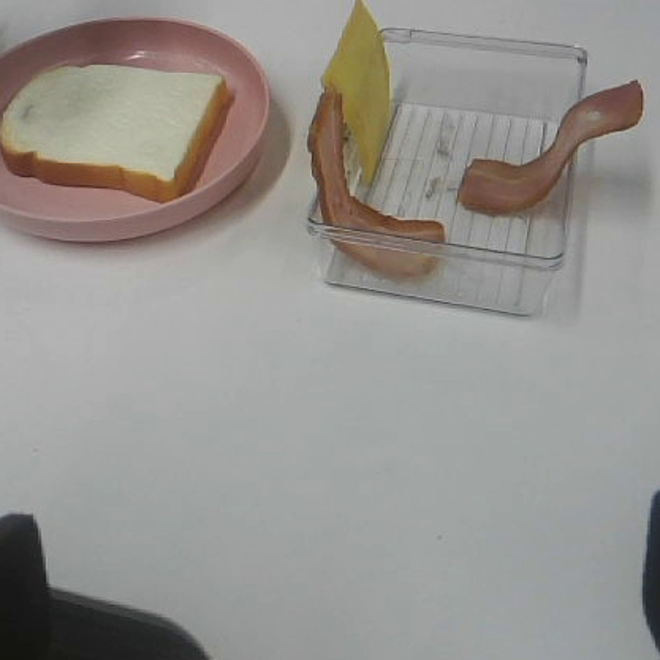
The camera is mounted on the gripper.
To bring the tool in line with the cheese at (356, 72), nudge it right.
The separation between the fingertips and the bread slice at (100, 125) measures 43 cm.
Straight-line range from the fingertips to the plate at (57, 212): 40 cm.
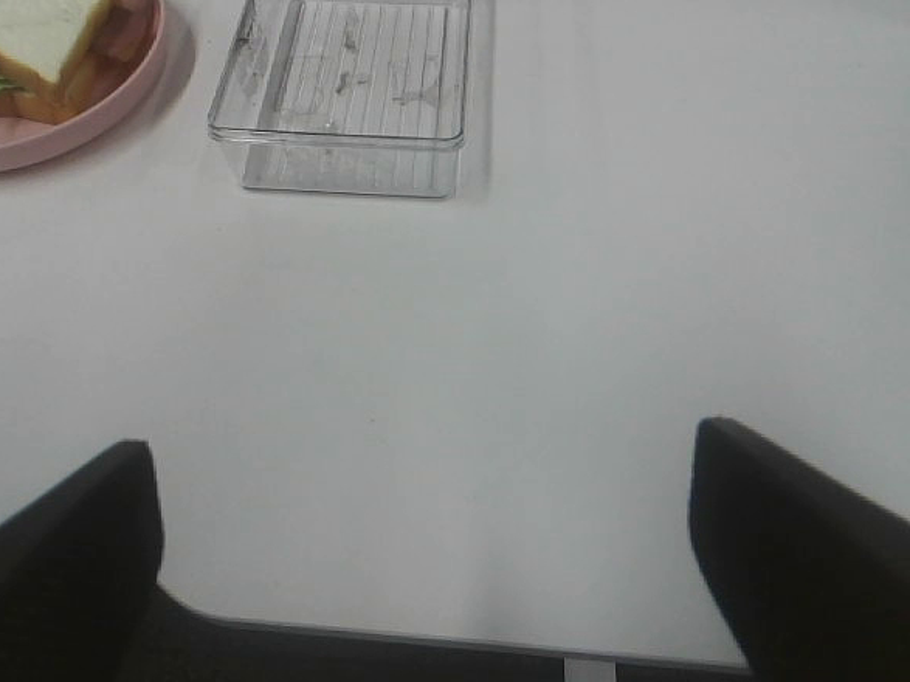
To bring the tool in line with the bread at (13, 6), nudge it left.
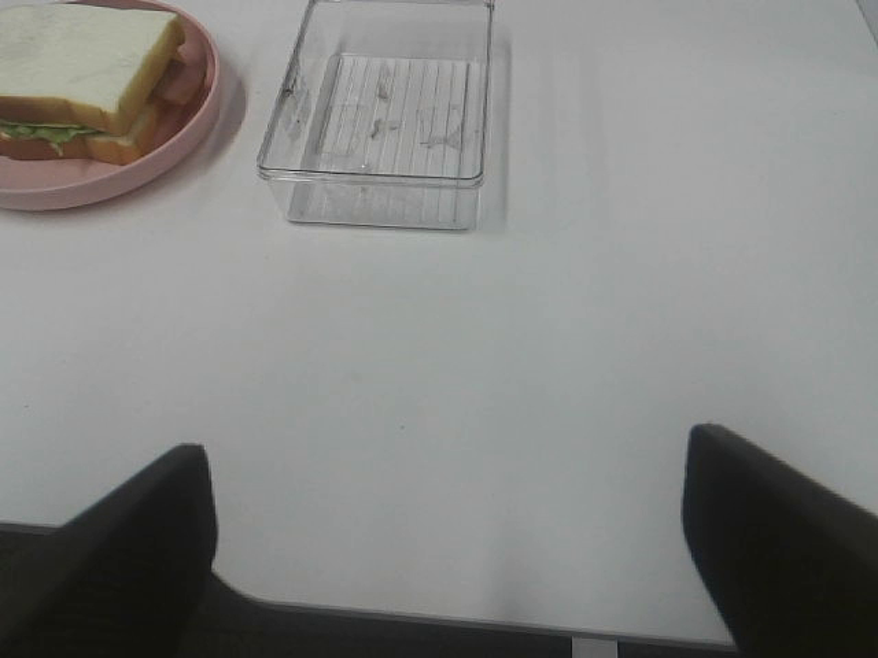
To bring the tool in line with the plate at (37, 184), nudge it left.
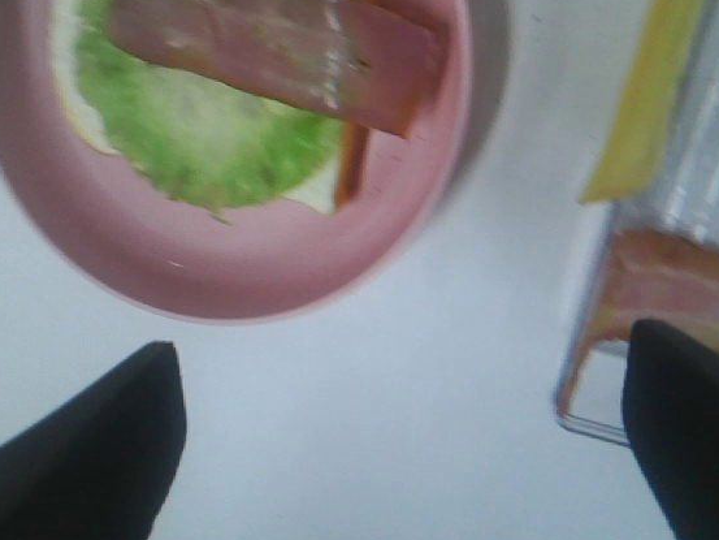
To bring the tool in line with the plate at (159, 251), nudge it left.
